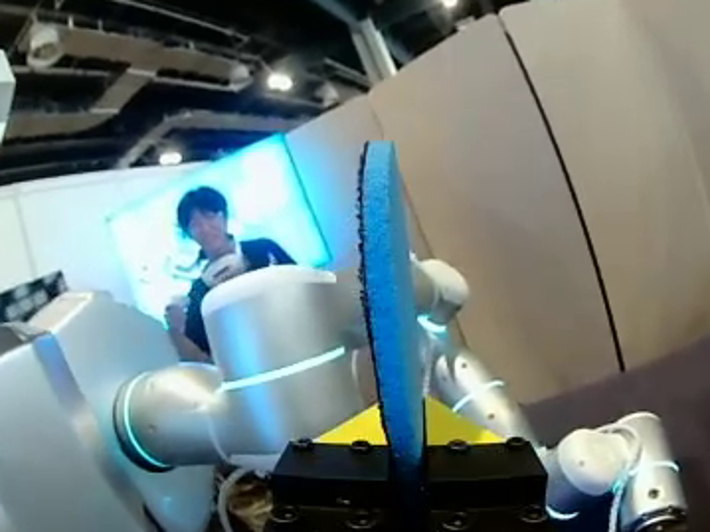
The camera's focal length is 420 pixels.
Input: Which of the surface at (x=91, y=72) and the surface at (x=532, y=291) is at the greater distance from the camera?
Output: the surface at (x=91, y=72)
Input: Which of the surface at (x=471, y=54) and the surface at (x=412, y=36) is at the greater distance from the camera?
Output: the surface at (x=412, y=36)
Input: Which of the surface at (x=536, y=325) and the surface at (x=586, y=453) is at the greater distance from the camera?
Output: the surface at (x=536, y=325)
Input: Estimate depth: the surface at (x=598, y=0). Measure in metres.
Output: around 1.26 m
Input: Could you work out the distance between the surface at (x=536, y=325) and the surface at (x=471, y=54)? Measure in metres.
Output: around 1.22 m
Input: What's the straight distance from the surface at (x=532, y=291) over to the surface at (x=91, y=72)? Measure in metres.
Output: around 4.51 m
